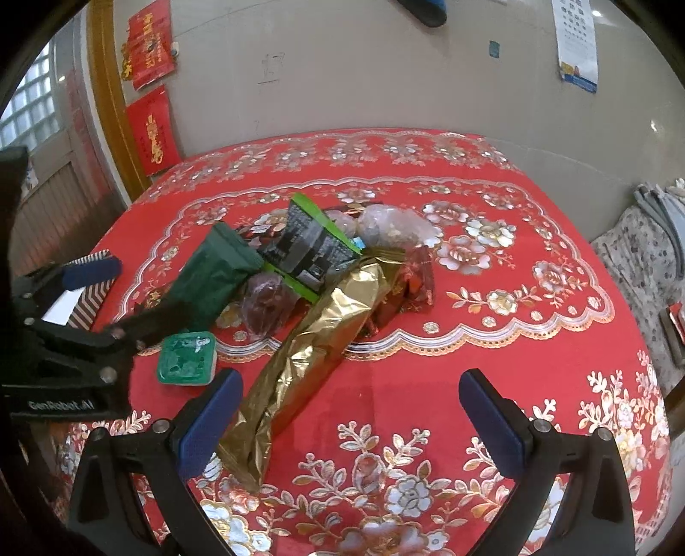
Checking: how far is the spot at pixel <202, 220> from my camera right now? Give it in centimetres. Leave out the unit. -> 31.9
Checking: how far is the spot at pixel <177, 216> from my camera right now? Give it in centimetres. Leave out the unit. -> 34.1
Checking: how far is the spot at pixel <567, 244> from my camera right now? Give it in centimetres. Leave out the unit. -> 25.0
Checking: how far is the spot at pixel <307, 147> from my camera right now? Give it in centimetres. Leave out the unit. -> 47.9
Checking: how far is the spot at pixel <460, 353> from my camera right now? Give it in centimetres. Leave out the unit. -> 17.8
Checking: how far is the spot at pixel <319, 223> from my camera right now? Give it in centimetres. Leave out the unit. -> 17.1
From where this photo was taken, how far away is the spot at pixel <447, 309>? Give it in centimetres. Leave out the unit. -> 20.5
